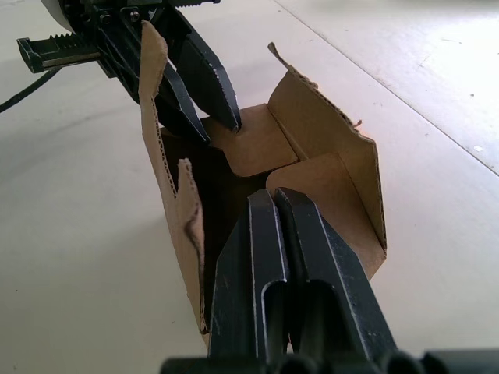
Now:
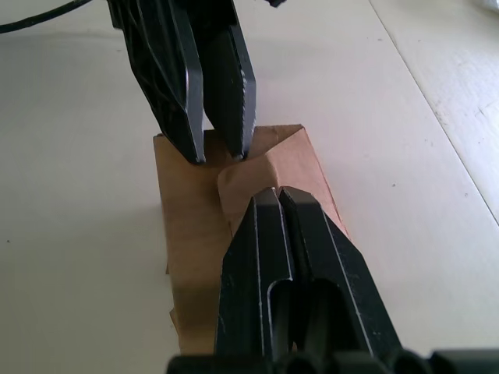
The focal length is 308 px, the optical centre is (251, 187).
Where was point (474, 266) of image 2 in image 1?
[452, 191]
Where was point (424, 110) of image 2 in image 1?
[366, 80]
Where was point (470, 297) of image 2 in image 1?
[456, 219]
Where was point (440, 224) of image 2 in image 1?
[408, 166]
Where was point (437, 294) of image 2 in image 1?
[422, 225]
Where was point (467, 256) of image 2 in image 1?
[443, 185]
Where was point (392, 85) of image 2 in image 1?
[331, 70]
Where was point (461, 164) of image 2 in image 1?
[414, 112]
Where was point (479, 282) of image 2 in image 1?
[461, 204]
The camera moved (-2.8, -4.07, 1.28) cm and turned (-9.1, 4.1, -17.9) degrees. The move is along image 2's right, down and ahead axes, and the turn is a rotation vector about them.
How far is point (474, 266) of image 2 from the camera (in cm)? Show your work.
Same point in image 1: (452, 191)
Lens distortion: small
With the camera's turn undone = (452, 191) rotated by (9.1, -4.1, 17.9) degrees = (418, 199)
Disparity in y = 199 - 266 = -67 px
Pixels from centre = 199 - 187 = 12 px
Depth = (focal length * move down - pixels from centre * move ahead) / disparity = (308 * (-4.07) - 12 * 1.28) / (-67) = (-1253.56 - 15.36) / (-67) = -1268.92 / (-67) = 18.9 cm
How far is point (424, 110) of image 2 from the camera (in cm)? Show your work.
Same point in image 1: (366, 80)
Lens distortion: small
With the camera's turn undone = (366, 80) rotated by (9.1, -4.1, 17.9) degrees = (383, 66)
Disparity in y = 66 - 110 = -44 px
Pixels from centre = 66 - 187 = -121 px
Depth = (focal length * move down - pixels from centre * move ahead) / disparity = (308 * (-4.07) - (-121) * 1.28) / (-44) = (-1253.56 - (-154.88)) / (-44) = -1098.68 / (-44) = 25.0 cm
